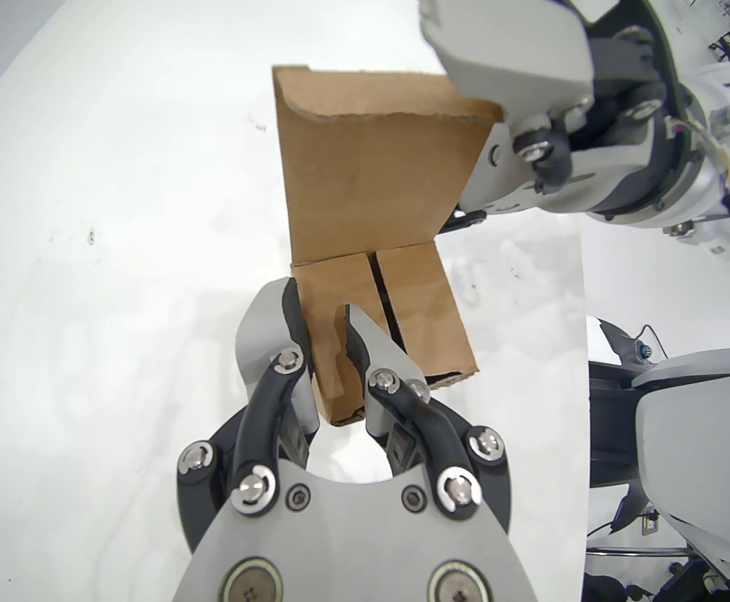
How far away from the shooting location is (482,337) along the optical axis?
0.244 meters

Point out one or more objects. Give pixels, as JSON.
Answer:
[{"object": "carton", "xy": [370, 183]}]

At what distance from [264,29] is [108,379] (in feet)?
1.168

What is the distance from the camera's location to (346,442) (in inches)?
7.71

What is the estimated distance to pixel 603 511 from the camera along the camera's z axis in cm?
63.5

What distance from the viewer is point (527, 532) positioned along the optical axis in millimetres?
213

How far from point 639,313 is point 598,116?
171.1 centimetres

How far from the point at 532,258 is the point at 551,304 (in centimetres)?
5.1

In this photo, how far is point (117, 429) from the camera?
0.534 ft

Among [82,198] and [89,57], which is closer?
[82,198]

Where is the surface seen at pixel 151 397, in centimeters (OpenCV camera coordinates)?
(-13.2, 5.8, 17.2)

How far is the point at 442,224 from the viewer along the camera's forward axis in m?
0.140

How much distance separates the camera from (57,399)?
0.158 metres

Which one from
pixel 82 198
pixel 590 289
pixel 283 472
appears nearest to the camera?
pixel 283 472

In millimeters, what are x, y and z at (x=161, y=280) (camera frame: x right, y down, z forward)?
(-138, -20, 189)

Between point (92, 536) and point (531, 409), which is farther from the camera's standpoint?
point (531, 409)

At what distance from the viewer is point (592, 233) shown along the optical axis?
1.223 meters
